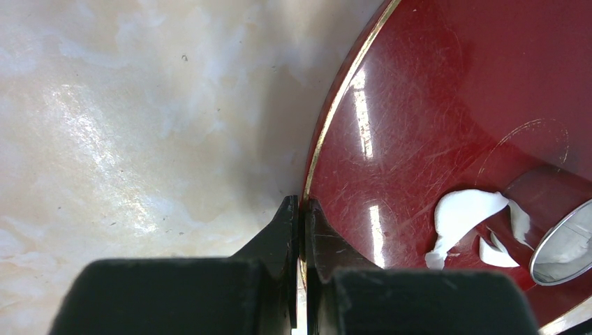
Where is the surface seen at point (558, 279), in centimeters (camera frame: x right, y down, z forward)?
(16.0, 7.0, 18.5)

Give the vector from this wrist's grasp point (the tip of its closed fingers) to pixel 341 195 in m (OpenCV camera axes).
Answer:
(0.020, -0.005, 0.005)

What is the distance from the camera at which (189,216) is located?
0.466ft

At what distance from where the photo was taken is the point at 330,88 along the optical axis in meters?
0.132

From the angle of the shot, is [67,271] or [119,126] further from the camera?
[67,271]

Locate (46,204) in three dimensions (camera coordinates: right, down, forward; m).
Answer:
(-0.104, 0.015, 0.122)

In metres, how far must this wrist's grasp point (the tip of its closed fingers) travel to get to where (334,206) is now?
0.018

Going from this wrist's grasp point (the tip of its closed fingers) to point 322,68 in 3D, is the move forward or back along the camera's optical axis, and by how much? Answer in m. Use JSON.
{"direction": "back", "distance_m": 0.020}

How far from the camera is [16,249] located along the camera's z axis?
12.6 cm

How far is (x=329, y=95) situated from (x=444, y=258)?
13.8 centimetres

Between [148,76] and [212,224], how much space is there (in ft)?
0.239

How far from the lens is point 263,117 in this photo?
13.1 centimetres

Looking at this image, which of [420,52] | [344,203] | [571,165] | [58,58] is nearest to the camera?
[58,58]

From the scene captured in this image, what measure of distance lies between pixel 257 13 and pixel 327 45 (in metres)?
0.031

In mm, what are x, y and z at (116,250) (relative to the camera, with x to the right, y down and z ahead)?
(-86, 39, 139)

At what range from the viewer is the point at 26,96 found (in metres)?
0.104

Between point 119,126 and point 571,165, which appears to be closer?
point 119,126

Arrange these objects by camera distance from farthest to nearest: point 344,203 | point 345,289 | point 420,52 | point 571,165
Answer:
point 571,165 > point 344,203 > point 420,52 > point 345,289

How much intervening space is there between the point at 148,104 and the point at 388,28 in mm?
101

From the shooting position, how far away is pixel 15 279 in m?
0.132

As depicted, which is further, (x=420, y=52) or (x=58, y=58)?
(x=420, y=52)

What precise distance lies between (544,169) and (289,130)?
0.541 ft

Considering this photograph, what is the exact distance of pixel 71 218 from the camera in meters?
0.127

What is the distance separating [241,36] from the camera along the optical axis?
0.376 ft

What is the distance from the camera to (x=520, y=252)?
0.570 feet

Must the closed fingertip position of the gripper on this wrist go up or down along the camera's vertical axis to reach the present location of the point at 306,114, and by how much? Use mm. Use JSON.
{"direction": "up", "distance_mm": 43}

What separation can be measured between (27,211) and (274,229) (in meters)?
0.104
